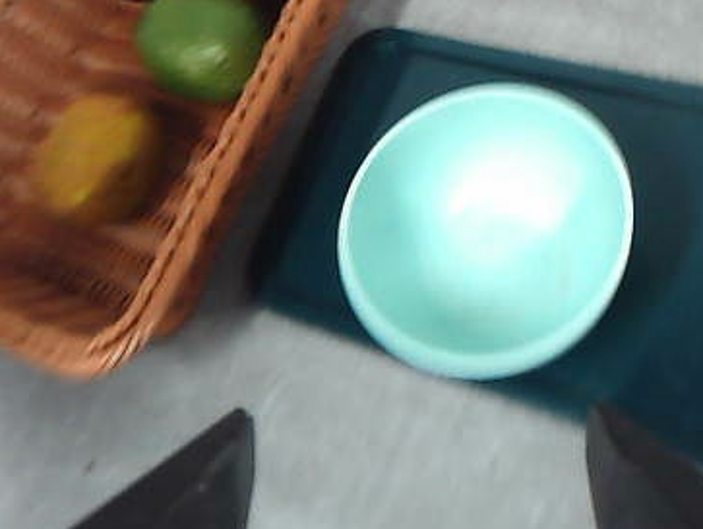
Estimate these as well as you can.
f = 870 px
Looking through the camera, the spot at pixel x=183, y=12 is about 0.44 m away.
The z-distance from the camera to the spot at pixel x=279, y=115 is 0.45 m.
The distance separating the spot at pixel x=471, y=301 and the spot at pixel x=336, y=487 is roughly 0.10 m.
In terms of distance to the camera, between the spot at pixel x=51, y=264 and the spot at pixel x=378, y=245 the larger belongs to the spot at pixel x=51, y=264.
